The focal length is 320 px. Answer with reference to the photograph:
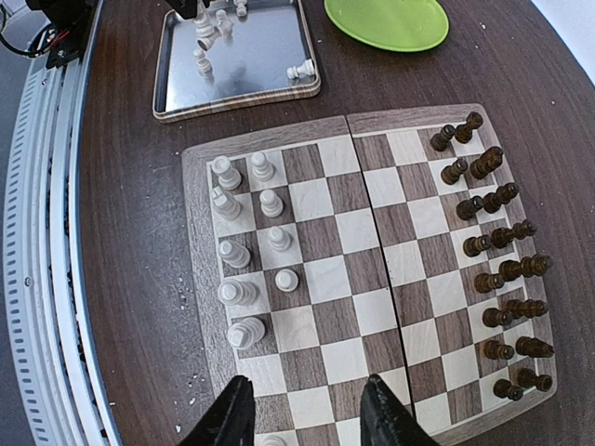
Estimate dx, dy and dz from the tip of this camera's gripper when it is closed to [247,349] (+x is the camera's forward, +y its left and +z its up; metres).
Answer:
(0.121, 0.041, -0.039)

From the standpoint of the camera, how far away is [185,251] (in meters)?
0.255

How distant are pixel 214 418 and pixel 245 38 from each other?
355 millimetres

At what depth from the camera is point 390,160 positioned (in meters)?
0.246

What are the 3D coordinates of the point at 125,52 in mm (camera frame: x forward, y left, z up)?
(319, 224, 213)

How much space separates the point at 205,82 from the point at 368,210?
211 millimetres

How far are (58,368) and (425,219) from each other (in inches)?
14.59

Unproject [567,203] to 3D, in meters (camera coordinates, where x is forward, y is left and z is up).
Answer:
(0.262, -0.291, 0.019)

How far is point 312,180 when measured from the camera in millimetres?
242

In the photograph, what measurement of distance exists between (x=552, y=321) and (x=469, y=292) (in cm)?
12.5

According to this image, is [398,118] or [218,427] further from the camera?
[398,118]

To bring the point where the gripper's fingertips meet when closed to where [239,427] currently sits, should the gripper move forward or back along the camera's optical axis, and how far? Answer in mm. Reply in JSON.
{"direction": "back", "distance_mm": 19}

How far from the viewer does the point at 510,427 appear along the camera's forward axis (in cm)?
20.8

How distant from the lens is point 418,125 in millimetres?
255

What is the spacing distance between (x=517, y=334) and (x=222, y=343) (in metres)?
0.237

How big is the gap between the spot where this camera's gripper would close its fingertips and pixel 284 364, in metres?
0.127

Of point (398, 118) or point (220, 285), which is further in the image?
point (398, 118)

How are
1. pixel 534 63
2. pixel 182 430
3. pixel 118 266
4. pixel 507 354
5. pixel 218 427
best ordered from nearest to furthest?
pixel 218 427 → pixel 507 354 → pixel 182 430 → pixel 118 266 → pixel 534 63

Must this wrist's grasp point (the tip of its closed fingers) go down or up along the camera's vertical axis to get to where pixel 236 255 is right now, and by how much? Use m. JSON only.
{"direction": "up", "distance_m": 0.032}

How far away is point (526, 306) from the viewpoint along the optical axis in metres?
0.191

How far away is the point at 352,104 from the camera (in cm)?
28.9

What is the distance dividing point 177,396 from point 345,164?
239 mm

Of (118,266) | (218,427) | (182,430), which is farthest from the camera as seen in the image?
(118,266)

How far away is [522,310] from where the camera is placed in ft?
0.637

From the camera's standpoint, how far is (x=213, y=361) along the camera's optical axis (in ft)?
0.690

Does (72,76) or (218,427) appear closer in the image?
(218,427)

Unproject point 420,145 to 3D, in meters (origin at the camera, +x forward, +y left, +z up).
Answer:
(0.250, -0.100, 0.063)
